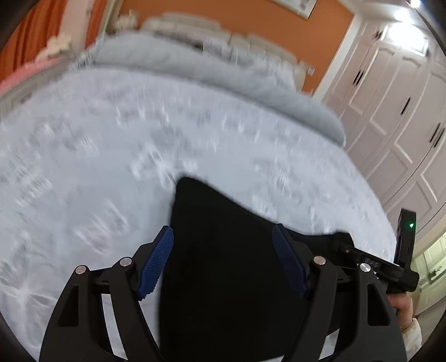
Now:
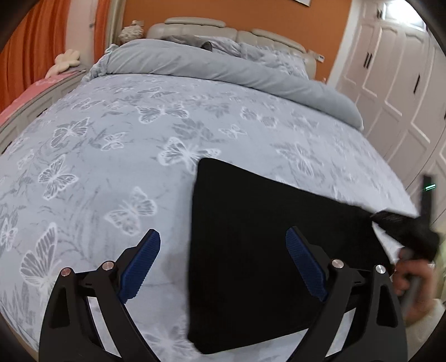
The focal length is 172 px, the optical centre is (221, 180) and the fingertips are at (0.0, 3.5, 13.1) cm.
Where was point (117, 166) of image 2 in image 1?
[90, 173]
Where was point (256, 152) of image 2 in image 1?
[234, 167]
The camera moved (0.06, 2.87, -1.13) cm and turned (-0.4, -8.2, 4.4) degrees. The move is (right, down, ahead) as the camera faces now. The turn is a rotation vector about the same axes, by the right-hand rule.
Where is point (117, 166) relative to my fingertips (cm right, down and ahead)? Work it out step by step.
In image 1: (90, 173)
Lens distortion: too large to triangulate
Depth ≈ 26.3 cm
Right of the camera ≈ -18.5 cm
Down from the camera ≈ -2.6 cm
Offset = (right, down, depth) - fingertips = (-18.5, -2.6, 26.3) - (0.0, 3.5, 13.1) = (-18.5, -6.1, 13.2) cm
Between the fingers? no
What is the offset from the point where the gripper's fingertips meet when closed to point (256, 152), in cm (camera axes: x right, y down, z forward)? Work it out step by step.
In image 1: (234, 167)
Lens distortion: too large to triangulate
Depth ≈ 36.7 cm
Right of the camera ≈ 7.6 cm
Down from the camera ≈ -6.3 cm
Offset = (right, down, depth) - fingertips = (7.6, -6.3, 36.7) - (0.0, 3.5, 13.1) = (7.6, -9.8, 23.6) cm
Between the fingers? no
